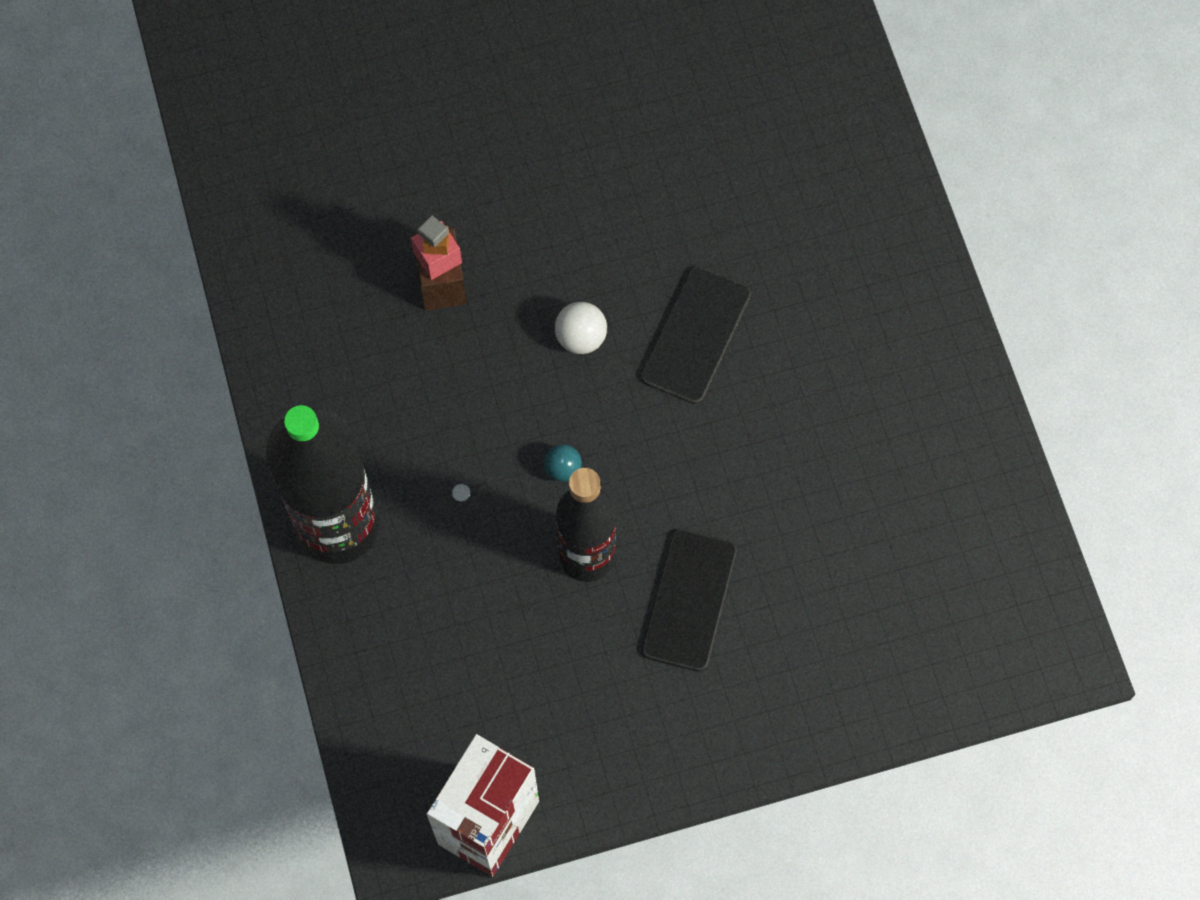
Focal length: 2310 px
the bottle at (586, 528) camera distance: 2.30 m.
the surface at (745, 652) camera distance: 2.42 m.
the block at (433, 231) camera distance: 2.43 m.
